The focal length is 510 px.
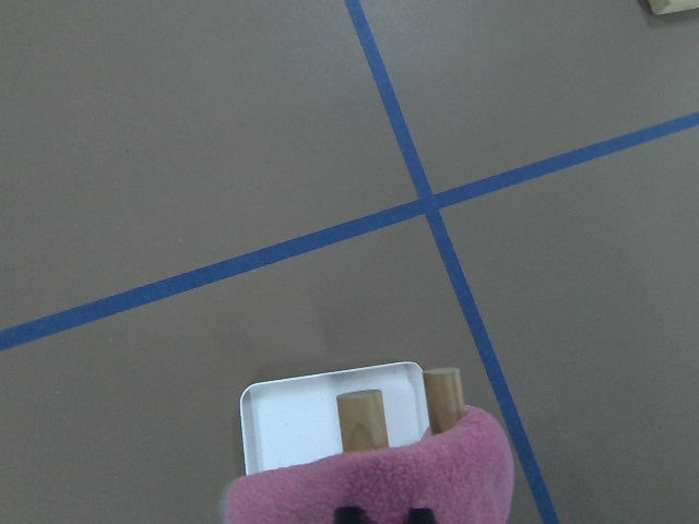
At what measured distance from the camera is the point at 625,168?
362mm

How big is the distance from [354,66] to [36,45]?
0.183 meters

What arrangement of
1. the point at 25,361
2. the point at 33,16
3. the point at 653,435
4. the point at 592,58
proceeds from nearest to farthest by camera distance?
the point at 25,361, the point at 33,16, the point at 653,435, the point at 592,58

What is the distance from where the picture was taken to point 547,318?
12.93 inches

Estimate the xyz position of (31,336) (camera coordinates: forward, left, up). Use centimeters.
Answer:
(25.8, 16.2, -3.7)

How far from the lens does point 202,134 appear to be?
29.5 cm

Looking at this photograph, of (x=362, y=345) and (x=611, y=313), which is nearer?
(x=362, y=345)

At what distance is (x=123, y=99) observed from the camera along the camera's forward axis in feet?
0.944

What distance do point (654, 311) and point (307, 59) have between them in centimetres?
28.7

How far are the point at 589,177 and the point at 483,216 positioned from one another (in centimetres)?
8.9

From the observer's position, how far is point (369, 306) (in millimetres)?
302

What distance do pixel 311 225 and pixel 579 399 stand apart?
0.664 feet

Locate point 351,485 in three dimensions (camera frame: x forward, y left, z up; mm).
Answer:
(154, 0, -67)

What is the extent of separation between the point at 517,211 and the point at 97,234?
0.255 m

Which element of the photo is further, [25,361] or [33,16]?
[33,16]

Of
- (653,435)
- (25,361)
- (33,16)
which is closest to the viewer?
(25,361)

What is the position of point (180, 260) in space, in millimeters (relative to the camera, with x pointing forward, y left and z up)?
(281, 94, 3)

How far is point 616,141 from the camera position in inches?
14.36

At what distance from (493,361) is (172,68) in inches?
10.28

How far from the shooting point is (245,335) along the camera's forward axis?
0.927 ft

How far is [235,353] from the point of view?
11.02 inches

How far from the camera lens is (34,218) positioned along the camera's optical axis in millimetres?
267

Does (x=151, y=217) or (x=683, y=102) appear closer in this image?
(x=151, y=217)
